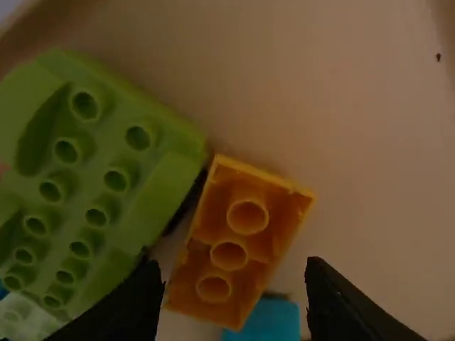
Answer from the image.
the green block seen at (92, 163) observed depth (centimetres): 8.4
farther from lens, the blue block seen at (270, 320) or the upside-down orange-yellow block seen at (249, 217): blue block
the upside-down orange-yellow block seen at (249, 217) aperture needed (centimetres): 3.1
